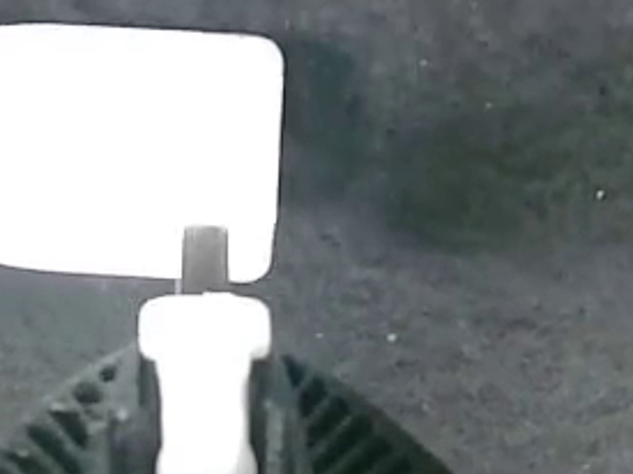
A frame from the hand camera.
How far do you reckon the white outlet socket at (93, 143) is from the surface at (401, 330)? In centimeters, please. Just the number.
6.7
Say which is more distant from the camera: the surface at (288, 79) or the surface at (620, 316).
surface at (620, 316)
How far is the small white two-prong plug at (208, 445) from where the picture was taken? In centimeters, please. Just the number.
12.3
The white outlet socket at (93, 143) and the surface at (275, 256): which one is nearer to the camera?
white outlet socket at (93, 143)
